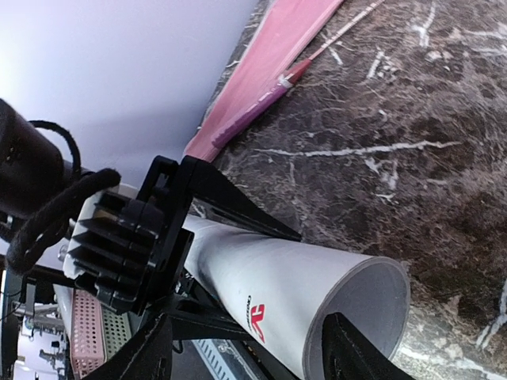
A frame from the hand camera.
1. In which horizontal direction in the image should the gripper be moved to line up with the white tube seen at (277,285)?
right
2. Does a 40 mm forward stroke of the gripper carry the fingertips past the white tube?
yes
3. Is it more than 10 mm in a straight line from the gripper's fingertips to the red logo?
yes
